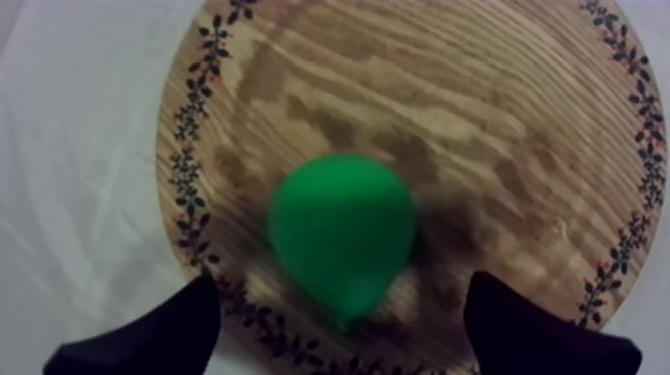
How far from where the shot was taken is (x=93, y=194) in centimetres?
25.6

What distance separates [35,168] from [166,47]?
0.564 ft

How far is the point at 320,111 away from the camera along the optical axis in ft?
0.729

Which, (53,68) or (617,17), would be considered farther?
(53,68)

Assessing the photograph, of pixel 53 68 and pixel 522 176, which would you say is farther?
pixel 53 68

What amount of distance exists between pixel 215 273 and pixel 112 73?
0.172 m

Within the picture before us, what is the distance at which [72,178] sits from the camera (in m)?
0.260

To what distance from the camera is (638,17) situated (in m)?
0.183

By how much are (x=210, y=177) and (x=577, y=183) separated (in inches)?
8.90

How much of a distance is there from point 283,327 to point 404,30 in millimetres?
197

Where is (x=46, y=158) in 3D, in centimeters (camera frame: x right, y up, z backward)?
(-25.1, 2.9, -26.6)

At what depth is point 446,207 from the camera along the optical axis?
0.214 m

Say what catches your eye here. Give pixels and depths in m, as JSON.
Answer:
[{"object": "green pear", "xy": [342, 230], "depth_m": 0.191}]

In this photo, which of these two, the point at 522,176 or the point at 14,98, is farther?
the point at 14,98

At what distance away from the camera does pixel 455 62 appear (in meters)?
0.208

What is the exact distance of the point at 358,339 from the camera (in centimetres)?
22.7

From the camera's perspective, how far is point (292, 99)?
225 mm

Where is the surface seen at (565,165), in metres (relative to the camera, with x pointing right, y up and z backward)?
(0.137, 0.015, -0.199)
